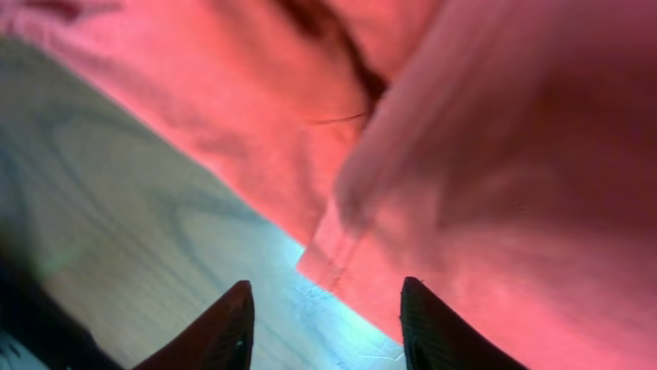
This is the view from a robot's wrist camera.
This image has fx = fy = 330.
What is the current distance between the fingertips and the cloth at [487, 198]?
0.074 m.

